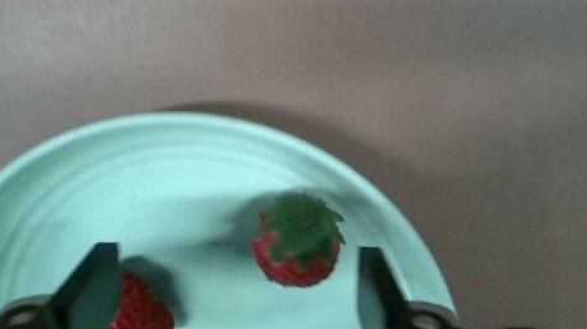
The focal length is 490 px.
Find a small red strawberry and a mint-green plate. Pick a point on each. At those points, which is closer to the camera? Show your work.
Small red strawberry: at (297, 242), depth ≈ 16.4 cm
Mint-green plate: at (173, 185), depth ≈ 18.6 cm
Compare the depths: 16.4 < 18.6
Closer to the camera: small red strawberry
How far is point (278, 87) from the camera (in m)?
0.185
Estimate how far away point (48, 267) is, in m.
0.194
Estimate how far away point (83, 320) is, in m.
0.125
